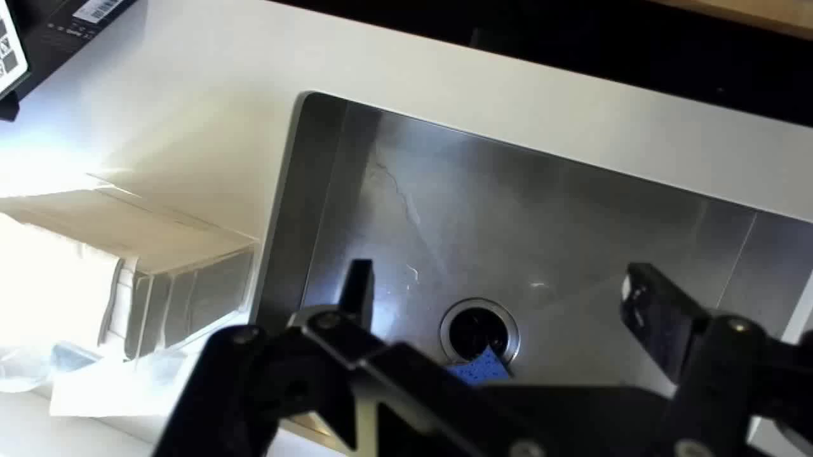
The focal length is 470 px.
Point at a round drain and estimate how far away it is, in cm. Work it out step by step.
Pixel: (478, 325)
Edges: (440, 330), (517, 330)
Size in the image = 517 - 440 = 77 px
Actual size ≈ 11.5 cm
Depth = focal length * actual size / size in the image = 470 * 11.5 / 77 = 70.2 cm
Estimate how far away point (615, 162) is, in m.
0.491
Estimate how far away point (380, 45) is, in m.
0.514
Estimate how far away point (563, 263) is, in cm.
65.5
